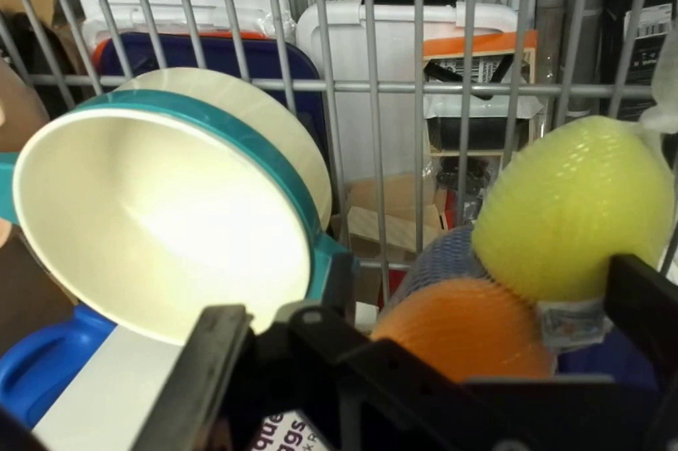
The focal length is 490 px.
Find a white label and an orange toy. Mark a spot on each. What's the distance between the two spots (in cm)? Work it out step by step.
White label: pixel (573, 327), depth: about 16.2 cm
Orange toy: pixel (461, 323), depth: about 15.3 cm
Gap across the image: about 3.9 cm
Depth gap = 16.2 - 15.3 = 0.9 cm
Distance = sqrt(gap across the image^2 + depth gap^2) = sqrt(3.9^2 + 0.9^2) = 4.0 cm
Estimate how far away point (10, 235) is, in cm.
24.2
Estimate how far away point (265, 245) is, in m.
0.22
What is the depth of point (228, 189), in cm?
21.7
